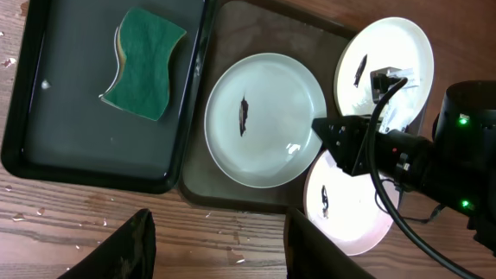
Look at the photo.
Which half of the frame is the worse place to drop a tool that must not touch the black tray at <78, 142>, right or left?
left
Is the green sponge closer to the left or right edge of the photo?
left
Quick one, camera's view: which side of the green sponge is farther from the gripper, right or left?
left
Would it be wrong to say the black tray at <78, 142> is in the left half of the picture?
no
